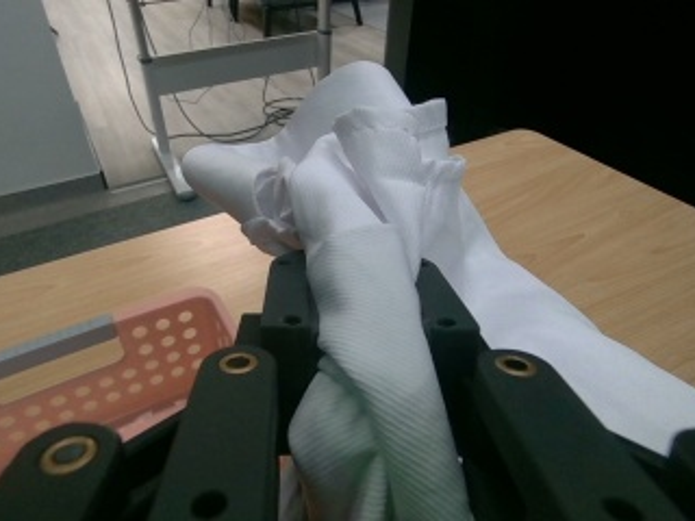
Query: How much distance separates the camera from the spot at (420, 430)?
[a] 7 centimeters [b] 10 centimeters
Result: a
Query: Would the spot at (246, 261) be more than 100 centimeters from the camera in this shot?
[a] No [b] Yes
Result: a
Query: I'm trying to tell which is farther from the camera, the spot at (100, 55) or the spot at (572, 248).
[a] the spot at (572, 248) [b] the spot at (100, 55)
Result: b
Query: What depth does the camera see the spot at (250, 20) at?
[a] 482 centimeters [b] 324 centimeters [c] 218 centimeters [d] 147 centimeters
Result: b
